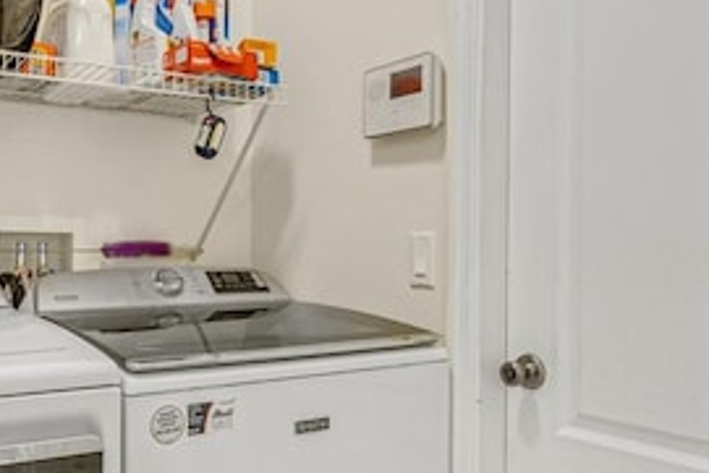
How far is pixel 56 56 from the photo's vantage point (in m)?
1.69

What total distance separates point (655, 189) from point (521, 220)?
0.27m

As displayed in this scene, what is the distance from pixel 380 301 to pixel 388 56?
57 cm

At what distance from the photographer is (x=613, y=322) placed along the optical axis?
1467mm

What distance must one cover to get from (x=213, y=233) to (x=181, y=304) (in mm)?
439

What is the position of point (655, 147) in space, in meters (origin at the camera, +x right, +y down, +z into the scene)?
(0.49, -0.15, 1.41)

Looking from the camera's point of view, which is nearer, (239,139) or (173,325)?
(173,325)

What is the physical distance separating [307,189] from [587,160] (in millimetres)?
767

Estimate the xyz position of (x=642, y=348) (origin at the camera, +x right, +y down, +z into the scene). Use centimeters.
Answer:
(48, 20, 143)

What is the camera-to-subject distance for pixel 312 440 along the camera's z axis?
138cm

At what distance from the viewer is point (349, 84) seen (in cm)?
193

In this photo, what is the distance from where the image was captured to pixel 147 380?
1194 millimetres

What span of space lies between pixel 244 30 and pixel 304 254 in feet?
2.46

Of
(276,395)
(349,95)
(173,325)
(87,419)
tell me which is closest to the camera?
(87,419)

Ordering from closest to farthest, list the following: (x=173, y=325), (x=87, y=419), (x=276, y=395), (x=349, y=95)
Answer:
(x=87, y=419)
(x=276, y=395)
(x=173, y=325)
(x=349, y=95)

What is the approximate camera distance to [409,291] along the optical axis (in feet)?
5.72

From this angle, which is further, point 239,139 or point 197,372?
point 239,139

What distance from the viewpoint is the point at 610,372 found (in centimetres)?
147

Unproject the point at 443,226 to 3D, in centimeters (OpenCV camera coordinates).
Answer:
(17, -2, 167)

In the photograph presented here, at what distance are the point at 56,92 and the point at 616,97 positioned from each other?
48.5 inches

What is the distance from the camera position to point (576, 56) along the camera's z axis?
1.53 metres

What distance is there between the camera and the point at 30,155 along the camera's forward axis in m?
1.84

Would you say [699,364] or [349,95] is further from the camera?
[349,95]
